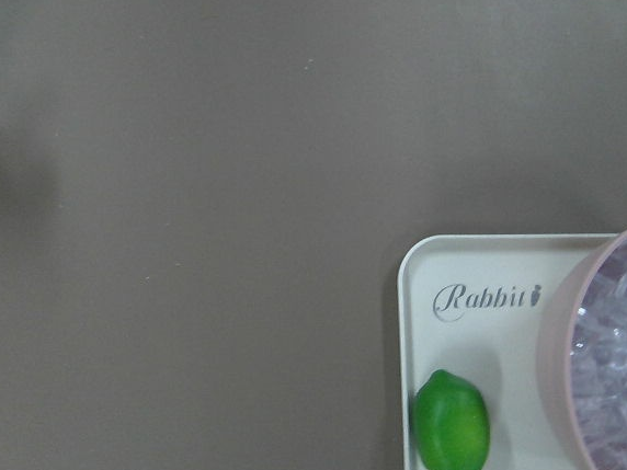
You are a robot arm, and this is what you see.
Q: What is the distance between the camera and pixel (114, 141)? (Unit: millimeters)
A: 365 millimeters
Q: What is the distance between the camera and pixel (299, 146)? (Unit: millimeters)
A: 382 millimeters
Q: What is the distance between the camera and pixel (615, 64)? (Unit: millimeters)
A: 429 millimeters
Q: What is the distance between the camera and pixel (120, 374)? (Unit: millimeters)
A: 341 millimeters
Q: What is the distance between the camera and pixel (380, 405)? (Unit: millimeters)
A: 359 millimeters
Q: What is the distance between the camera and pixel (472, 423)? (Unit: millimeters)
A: 318 millimeters
